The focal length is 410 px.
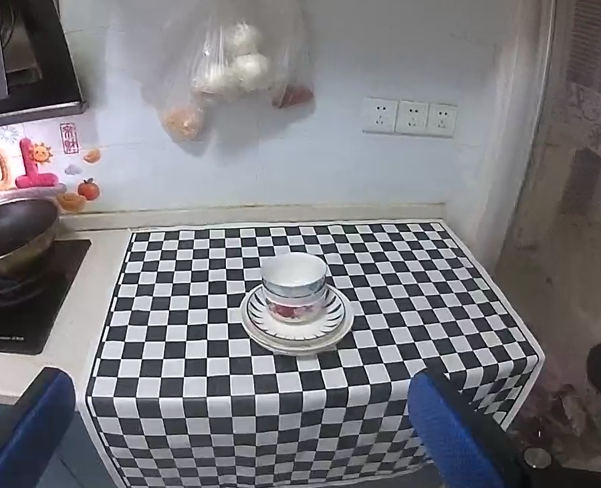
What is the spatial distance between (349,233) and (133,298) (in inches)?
22.35

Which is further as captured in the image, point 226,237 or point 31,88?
point 226,237

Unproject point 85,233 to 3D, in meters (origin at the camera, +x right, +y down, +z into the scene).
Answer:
(-0.566, -0.029, 0.981)

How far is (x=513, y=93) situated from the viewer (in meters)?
0.85

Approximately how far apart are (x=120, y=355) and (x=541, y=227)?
38.27 inches

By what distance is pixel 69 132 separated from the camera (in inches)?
33.83

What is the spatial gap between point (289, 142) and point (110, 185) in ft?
1.54

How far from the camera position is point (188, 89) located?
82.5 cm

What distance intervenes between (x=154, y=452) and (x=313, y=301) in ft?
1.31

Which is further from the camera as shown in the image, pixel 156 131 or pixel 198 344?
pixel 156 131

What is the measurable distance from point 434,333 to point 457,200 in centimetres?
51.6

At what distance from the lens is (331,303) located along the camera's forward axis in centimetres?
77.8

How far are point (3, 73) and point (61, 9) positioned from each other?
9.87 inches

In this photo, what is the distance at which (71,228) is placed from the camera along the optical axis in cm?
99.1

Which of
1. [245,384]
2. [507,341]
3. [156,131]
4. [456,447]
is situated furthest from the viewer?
[156,131]

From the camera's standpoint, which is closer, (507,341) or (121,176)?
(507,341)

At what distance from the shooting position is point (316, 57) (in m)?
0.88

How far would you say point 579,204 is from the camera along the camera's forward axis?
0.75 metres

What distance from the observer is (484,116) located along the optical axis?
3.229 feet

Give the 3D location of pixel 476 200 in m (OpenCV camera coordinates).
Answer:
(0.494, -0.121, 1.068)

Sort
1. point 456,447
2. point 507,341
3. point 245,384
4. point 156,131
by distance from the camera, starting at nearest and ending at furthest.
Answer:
1. point 456,447
2. point 245,384
3. point 507,341
4. point 156,131

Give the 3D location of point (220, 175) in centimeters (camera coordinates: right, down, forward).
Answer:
(-19.9, -17.3, 100.7)

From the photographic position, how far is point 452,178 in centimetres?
112.9
